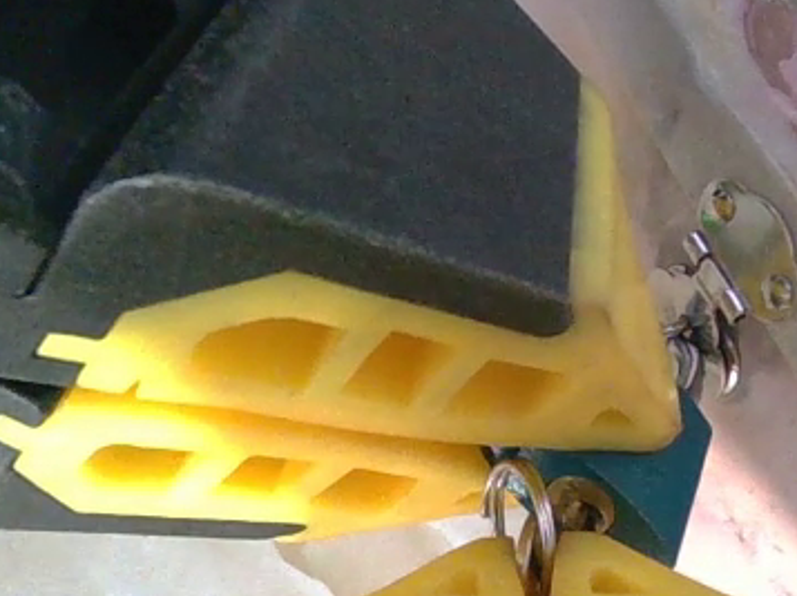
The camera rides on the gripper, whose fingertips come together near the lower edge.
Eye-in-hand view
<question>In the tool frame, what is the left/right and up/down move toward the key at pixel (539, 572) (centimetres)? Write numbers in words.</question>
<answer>Zero centimetres to the right; one centimetre up.</answer>
